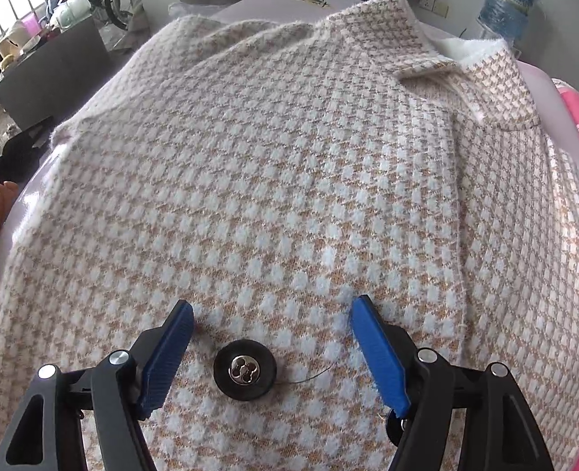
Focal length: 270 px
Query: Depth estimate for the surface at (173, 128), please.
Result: Measured from the camera, the surface at (173, 128) is 15.4 cm away.
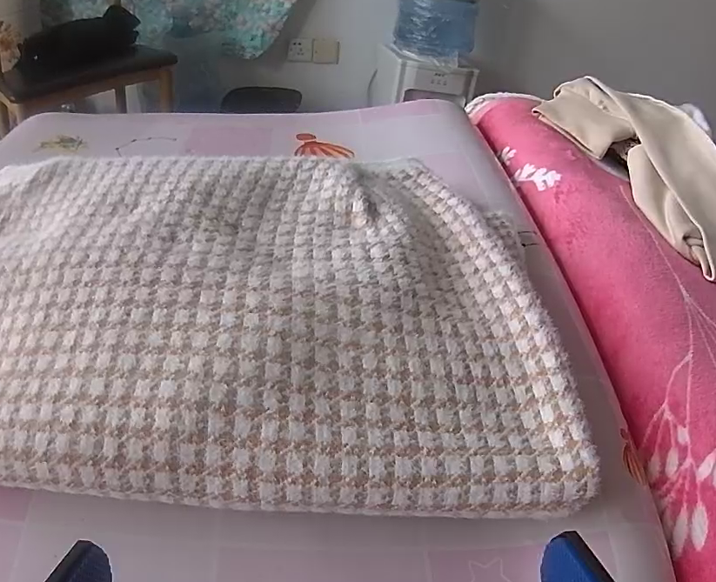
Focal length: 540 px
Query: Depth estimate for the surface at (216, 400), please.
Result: Measured from the camera, the surface at (216, 400) is 22.0 cm away.
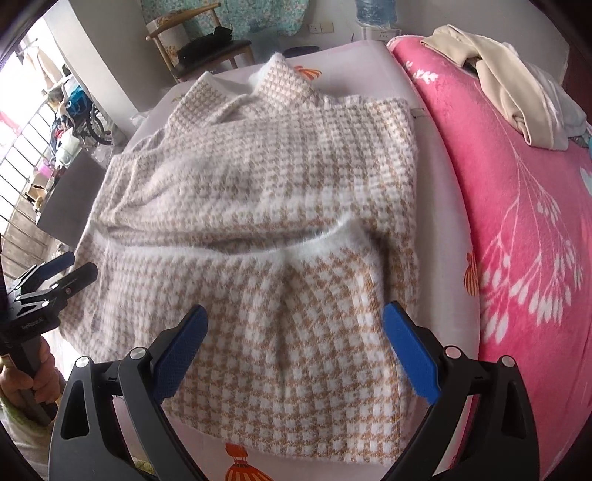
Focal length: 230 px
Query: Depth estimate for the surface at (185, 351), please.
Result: Measured from the camera, the surface at (185, 351) is 8.1 cm away.
